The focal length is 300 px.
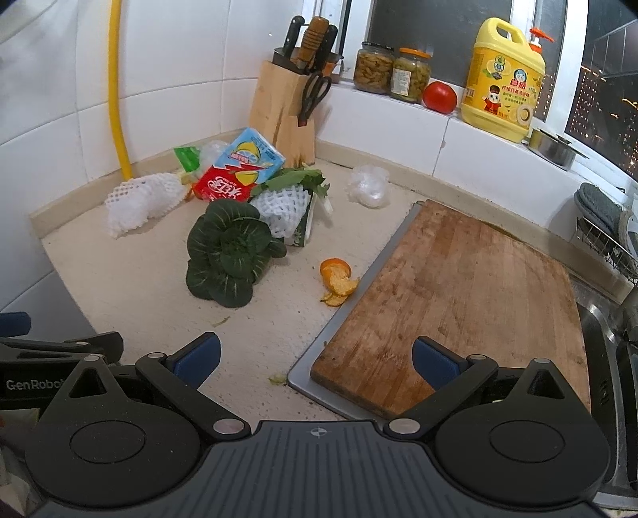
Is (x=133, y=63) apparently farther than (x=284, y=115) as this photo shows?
No

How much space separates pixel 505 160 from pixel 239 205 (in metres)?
0.48

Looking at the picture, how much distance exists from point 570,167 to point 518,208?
149mm

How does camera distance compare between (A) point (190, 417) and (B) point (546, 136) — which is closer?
(A) point (190, 417)

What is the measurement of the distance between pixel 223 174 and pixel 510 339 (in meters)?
0.39

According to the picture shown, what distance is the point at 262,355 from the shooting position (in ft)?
0.82

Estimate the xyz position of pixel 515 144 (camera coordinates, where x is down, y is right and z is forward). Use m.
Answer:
(-0.238, 0.374, 0.454)

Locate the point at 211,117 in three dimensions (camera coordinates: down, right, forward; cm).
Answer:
(-32.7, -23.9, 56.4)

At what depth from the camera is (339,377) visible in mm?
218

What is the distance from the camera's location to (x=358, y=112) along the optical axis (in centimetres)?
56.9

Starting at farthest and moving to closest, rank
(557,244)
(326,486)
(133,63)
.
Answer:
(557,244) > (133,63) > (326,486)

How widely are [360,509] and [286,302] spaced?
0.27 m

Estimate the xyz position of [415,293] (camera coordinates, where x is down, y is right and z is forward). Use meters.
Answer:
(0.027, 0.098, 0.304)

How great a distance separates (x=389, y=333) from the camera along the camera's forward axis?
259mm

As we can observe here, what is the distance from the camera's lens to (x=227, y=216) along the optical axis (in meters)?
0.27

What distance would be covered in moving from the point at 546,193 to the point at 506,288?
276 mm

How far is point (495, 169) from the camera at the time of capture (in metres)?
0.48

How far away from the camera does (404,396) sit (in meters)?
0.21

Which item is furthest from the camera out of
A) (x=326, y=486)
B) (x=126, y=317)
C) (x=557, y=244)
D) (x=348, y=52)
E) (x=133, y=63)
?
(x=348, y=52)

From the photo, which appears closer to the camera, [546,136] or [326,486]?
[326,486]

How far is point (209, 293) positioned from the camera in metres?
0.28

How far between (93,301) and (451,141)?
0.62 m

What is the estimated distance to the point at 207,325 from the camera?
0.26 m
